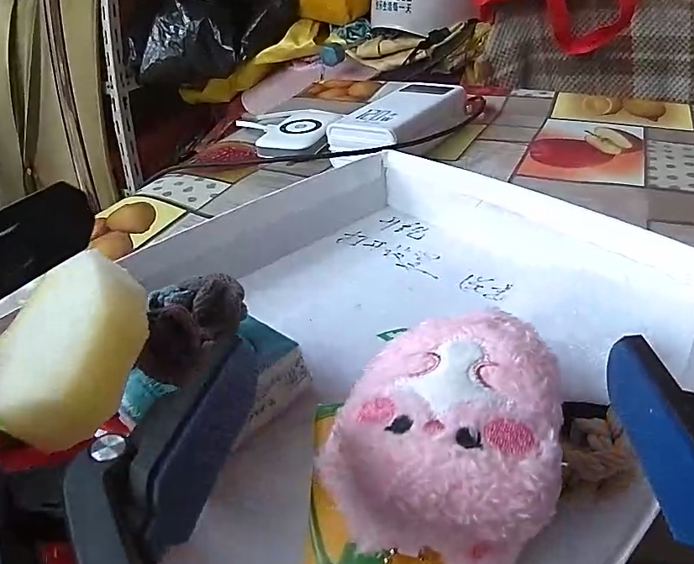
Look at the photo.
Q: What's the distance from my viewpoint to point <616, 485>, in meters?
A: 0.156
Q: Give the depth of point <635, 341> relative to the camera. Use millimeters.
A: 103
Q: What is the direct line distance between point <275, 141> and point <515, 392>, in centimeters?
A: 39.1
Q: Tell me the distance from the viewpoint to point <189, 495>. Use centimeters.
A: 8.5
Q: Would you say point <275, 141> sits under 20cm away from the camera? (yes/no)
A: No.
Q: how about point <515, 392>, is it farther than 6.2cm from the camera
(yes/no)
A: Yes.
